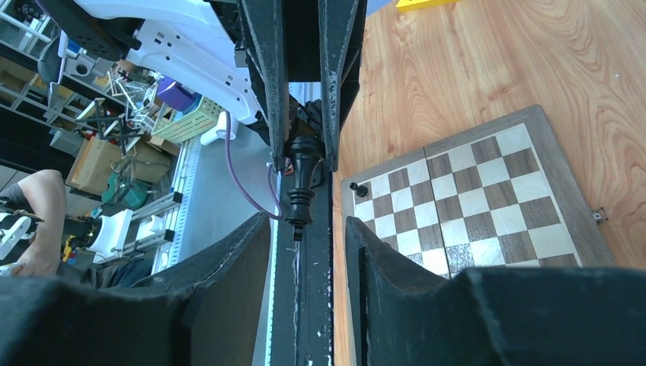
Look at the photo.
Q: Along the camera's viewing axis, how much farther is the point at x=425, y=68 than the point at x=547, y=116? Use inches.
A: 5.9 in
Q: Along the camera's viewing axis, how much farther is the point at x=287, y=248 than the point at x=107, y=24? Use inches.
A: 7.2 in
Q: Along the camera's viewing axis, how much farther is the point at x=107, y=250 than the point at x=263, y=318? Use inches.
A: 16.9 in
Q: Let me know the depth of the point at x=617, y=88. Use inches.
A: 14.1 in
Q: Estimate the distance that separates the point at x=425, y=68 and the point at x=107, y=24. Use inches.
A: 18.1 in
